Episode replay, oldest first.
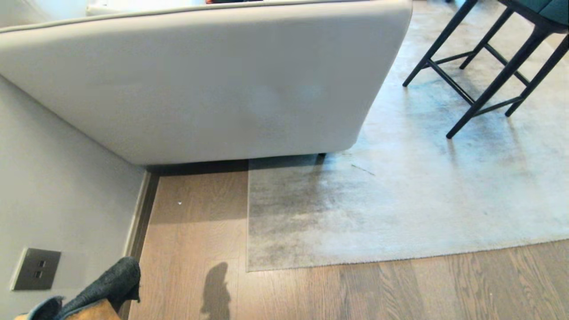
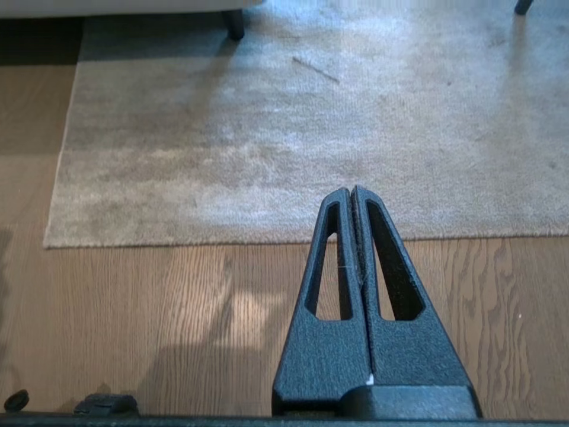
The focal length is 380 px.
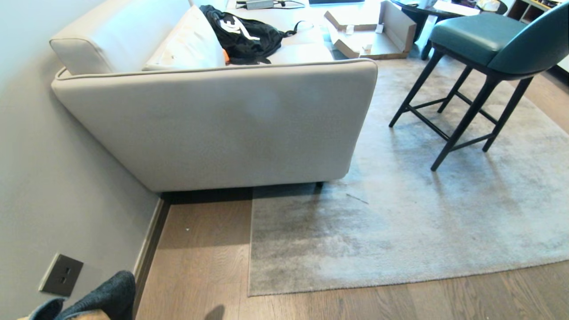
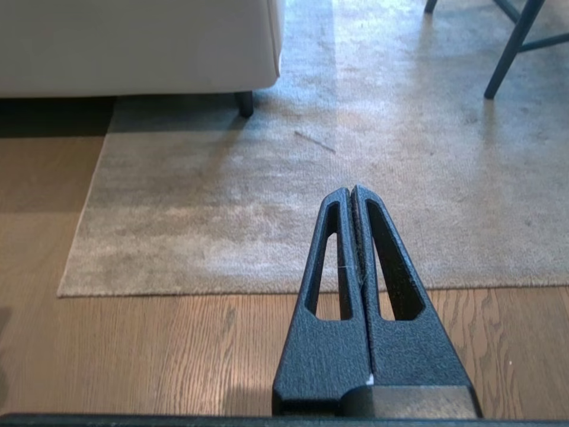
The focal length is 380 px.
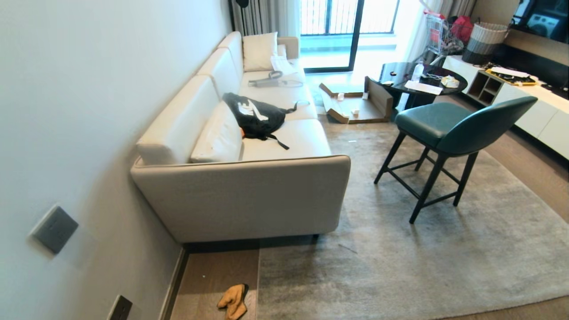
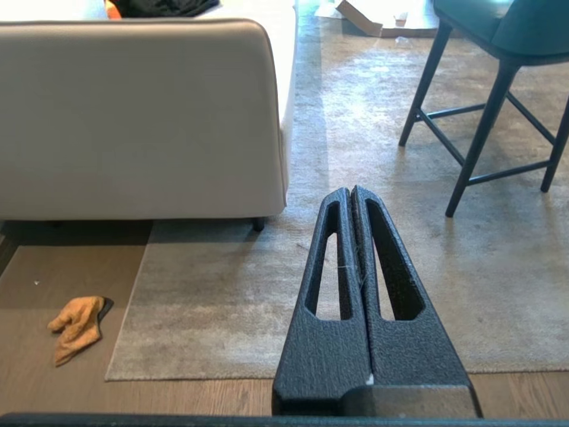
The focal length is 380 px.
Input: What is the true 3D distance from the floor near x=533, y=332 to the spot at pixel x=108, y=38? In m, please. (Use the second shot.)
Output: 1.016 m.
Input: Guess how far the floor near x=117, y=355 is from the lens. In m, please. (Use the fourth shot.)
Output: 0.724 m.
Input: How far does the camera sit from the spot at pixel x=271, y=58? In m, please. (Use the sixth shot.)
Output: 0.742 m.
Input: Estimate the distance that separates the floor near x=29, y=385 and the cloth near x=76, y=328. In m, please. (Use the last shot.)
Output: 0.159 m.
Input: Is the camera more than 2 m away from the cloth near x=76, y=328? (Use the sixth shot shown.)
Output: No.
